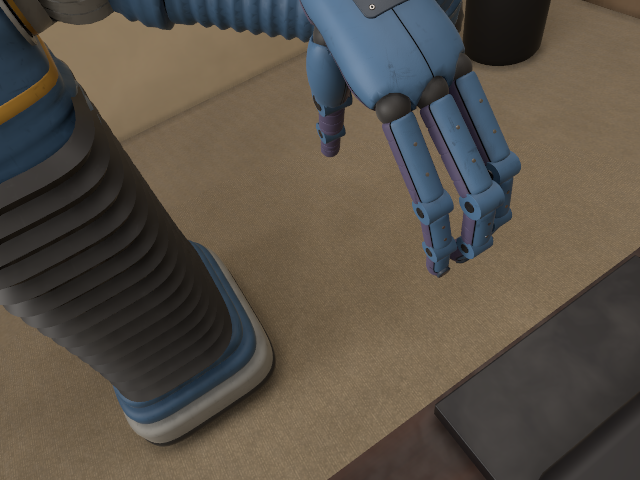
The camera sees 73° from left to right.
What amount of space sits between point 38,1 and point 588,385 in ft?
2.744

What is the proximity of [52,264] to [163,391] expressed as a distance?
0.483 metres

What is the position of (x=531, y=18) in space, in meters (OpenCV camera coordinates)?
(0.911, -0.954, 1.867)

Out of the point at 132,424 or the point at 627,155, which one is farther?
the point at 627,155

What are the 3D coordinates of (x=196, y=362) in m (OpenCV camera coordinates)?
(-0.306, 0.303, 1.072)

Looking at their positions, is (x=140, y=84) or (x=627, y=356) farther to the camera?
(x=140, y=84)

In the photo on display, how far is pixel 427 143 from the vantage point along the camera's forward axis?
180.7 centimetres

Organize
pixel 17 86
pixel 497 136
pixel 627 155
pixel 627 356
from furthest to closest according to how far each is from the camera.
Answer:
pixel 627 155 > pixel 17 86 > pixel 627 356 > pixel 497 136

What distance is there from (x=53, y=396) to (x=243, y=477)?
0.708 metres

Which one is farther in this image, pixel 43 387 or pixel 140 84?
pixel 140 84

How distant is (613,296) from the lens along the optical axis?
478 mm

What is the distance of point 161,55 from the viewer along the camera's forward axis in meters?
2.054

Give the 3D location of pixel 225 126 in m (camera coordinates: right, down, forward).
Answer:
(-0.465, -0.559, 2.133)

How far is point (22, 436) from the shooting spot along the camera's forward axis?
1.324 m

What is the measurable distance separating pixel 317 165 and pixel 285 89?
2.077 ft

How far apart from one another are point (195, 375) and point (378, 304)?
1.951 feet

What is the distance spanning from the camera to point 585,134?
168.3cm

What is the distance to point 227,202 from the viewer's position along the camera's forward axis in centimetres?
180.0

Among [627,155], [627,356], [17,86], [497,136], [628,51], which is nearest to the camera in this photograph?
[497,136]

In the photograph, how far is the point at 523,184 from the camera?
1.585 metres

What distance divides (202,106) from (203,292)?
153.0 cm

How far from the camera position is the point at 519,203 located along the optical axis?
1.536m

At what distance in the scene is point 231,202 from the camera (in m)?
1.796
